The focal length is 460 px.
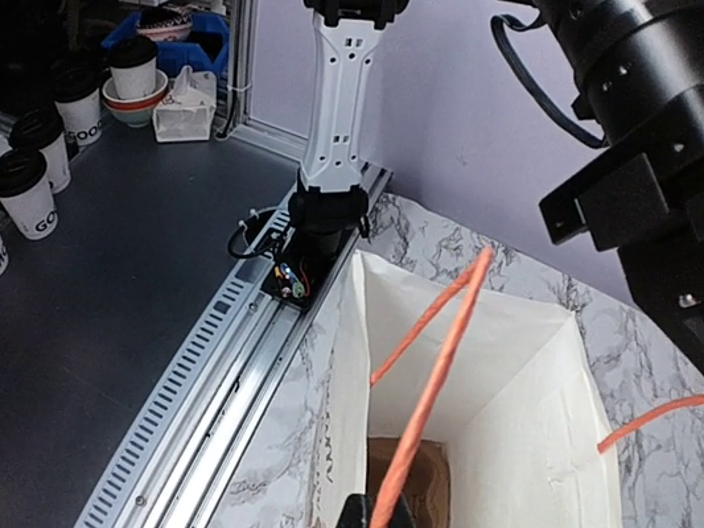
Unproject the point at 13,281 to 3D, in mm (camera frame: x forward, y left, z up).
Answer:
(516, 472, -20)

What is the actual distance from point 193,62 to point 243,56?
13.5 cm

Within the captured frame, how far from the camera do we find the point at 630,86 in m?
0.100

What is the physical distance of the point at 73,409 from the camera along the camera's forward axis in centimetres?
44.1

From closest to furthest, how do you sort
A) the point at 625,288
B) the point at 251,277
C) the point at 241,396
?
the point at 241,396 → the point at 251,277 → the point at 625,288

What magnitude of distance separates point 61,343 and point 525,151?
27.59 inches

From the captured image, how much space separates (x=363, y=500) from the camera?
8.4 cm

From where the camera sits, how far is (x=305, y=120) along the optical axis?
0.762 metres

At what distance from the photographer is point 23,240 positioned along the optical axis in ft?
1.823

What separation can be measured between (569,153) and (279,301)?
18.63 inches

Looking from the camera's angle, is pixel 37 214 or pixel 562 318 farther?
pixel 37 214

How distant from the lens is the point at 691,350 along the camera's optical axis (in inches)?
4.13

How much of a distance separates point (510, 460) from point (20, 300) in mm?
607

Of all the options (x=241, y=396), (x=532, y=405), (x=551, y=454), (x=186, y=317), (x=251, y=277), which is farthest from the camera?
(x=251, y=277)

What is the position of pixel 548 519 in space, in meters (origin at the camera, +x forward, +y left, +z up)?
(0.176, -0.092, -0.119)

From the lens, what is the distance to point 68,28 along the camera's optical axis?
1.525 meters

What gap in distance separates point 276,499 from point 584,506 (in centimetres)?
35.9

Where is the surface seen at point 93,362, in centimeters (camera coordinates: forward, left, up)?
(48.1, 31.3, -11.5)

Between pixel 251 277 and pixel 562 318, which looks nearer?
pixel 562 318

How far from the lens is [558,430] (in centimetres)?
19.1

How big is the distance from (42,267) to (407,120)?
1.933 ft

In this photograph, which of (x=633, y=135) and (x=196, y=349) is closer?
(x=633, y=135)

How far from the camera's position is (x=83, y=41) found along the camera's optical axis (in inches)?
62.15
